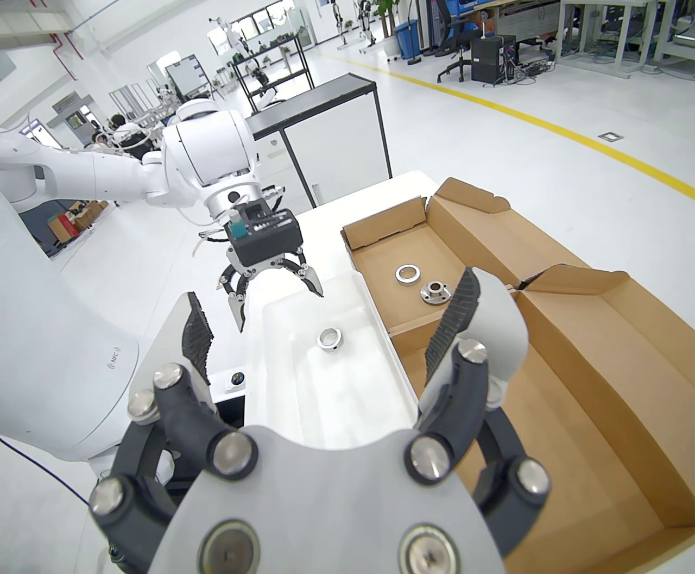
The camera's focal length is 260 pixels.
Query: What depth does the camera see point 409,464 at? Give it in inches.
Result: 2.2 inches
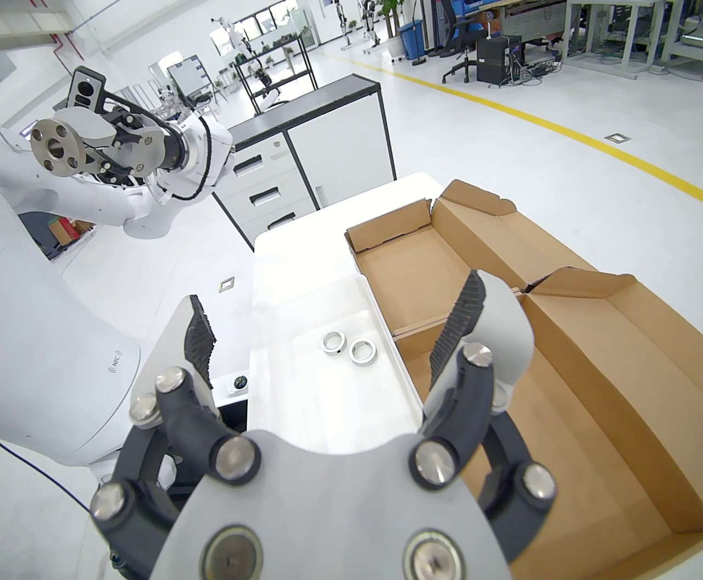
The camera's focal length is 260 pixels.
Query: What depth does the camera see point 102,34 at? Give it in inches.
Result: 183.7 inches
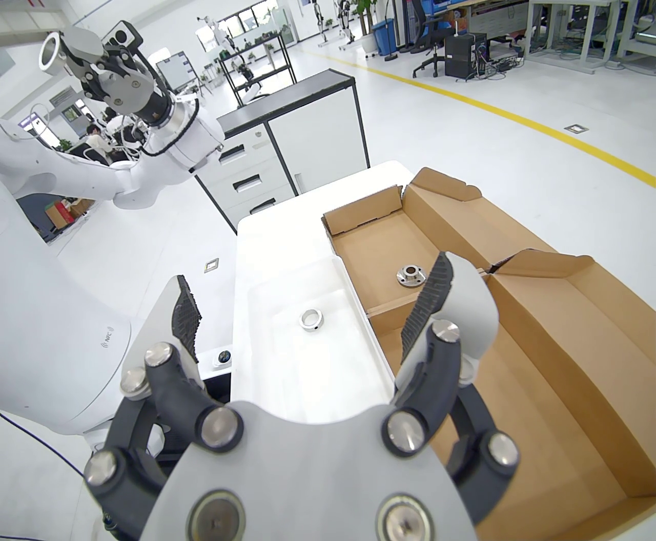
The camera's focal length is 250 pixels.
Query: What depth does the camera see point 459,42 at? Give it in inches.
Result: 105.5 inches
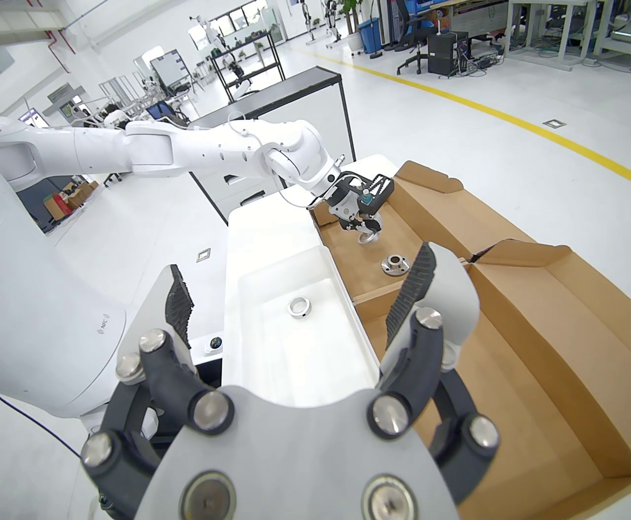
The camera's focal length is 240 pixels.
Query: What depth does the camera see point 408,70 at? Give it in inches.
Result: 133.8 inches
